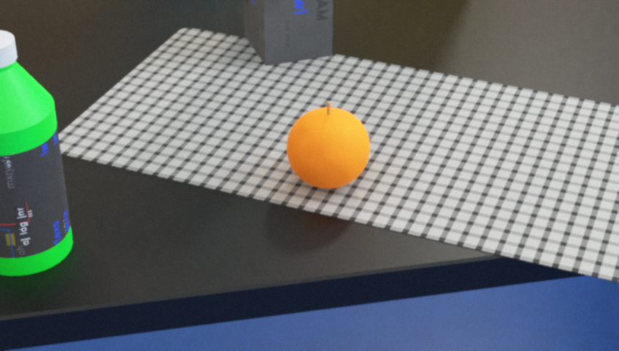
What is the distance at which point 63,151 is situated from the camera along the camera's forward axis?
2.988 feet

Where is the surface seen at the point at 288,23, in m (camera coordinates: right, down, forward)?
(-0.019, -0.137, 1.022)

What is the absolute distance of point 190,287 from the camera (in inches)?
30.06

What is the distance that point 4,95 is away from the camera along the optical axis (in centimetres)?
71.6

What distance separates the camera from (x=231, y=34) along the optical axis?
3.589 ft

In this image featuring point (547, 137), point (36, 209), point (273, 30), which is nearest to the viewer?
point (36, 209)

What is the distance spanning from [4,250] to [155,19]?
418 millimetres

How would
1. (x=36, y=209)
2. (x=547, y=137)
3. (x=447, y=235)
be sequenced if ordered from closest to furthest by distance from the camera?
(x=36, y=209) → (x=447, y=235) → (x=547, y=137)

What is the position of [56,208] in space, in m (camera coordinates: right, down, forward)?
(-0.171, 0.023, 0.768)

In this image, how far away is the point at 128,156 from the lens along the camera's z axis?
903 millimetres

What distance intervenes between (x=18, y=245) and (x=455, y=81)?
43.2 cm

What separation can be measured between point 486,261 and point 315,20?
0.331 metres

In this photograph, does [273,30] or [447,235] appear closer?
[447,235]

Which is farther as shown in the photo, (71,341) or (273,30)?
(273,30)

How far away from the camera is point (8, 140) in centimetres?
71.8

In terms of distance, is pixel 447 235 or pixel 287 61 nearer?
pixel 447 235

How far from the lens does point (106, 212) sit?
0.839 meters

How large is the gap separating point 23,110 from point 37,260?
11.2 cm

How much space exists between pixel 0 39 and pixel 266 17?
0.338m

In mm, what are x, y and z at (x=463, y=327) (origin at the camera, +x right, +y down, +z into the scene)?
(237, 235, 1750)

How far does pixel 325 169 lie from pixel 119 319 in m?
0.188

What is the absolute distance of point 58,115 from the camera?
96.0cm

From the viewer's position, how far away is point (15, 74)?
2.369 feet
